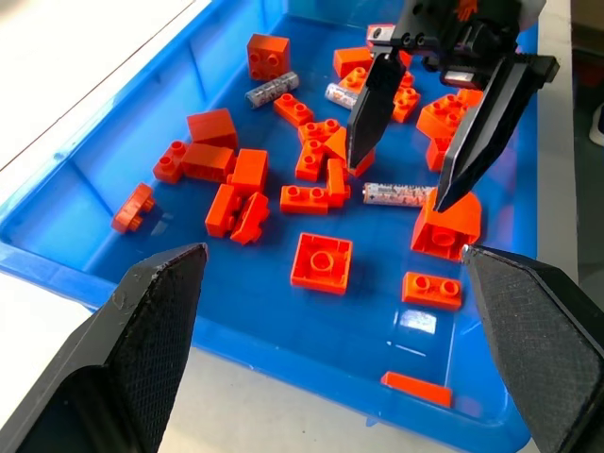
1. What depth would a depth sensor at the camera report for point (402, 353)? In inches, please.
7.4
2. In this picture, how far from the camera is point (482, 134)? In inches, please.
6.4
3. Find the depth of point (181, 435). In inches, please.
6.6
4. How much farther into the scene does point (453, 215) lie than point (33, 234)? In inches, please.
1.2
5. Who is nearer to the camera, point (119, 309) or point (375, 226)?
point (119, 309)
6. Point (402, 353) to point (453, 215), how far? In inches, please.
3.1
